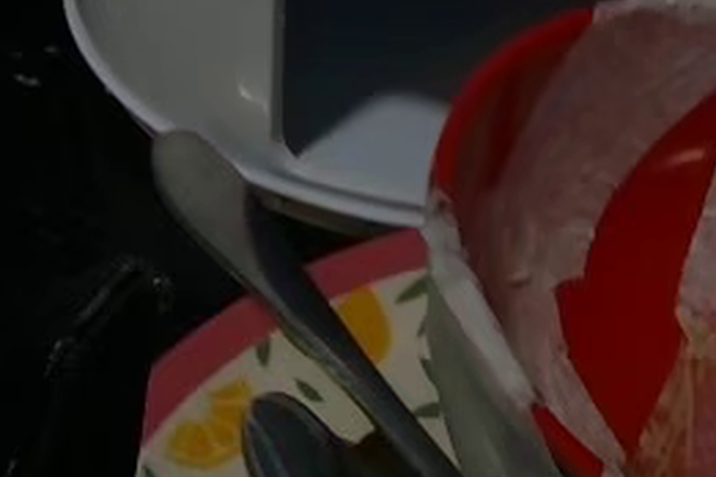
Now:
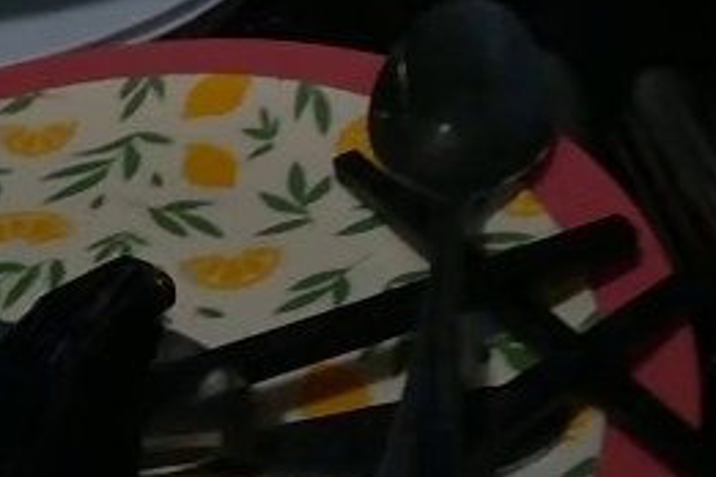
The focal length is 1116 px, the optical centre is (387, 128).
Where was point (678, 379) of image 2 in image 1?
out of view
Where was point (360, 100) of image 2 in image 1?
out of view
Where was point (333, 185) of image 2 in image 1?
out of view
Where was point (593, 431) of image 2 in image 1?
out of view
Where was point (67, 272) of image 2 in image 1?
out of view
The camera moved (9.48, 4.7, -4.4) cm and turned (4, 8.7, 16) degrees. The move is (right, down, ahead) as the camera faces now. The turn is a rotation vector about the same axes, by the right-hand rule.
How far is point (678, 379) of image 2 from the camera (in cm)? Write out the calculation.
In image 1: out of view, so can't triangulate
Estimated depth ≈ 18.6 cm
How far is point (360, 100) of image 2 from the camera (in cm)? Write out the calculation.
In image 1: out of view, so can't triangulate
Estimated depth ≈ 27.2 cm
